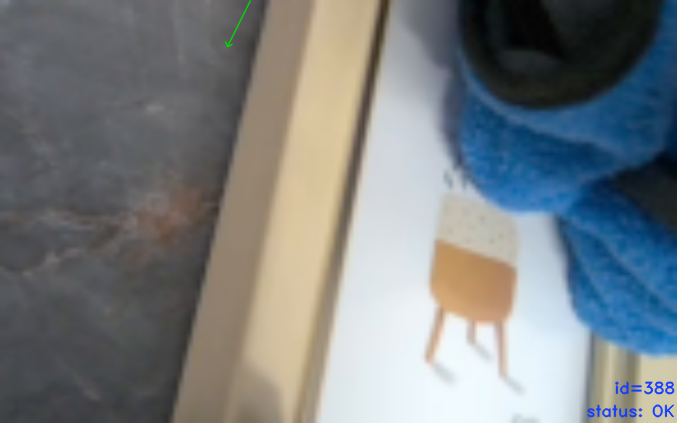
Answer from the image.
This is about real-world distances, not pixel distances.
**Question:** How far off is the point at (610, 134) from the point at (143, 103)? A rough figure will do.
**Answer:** roughly 3 inches

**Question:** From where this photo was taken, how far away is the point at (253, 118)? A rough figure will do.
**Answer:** roughly 4 inches

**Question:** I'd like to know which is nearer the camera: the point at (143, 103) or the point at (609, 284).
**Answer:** the point at (143, 103)

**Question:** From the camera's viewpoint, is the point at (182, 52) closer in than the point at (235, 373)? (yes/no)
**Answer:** no

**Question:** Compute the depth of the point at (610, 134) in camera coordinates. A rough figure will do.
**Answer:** roughly 4 inches

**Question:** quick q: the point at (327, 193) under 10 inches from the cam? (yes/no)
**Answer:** yes

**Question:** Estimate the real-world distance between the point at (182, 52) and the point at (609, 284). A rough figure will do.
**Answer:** roughly 5 inches

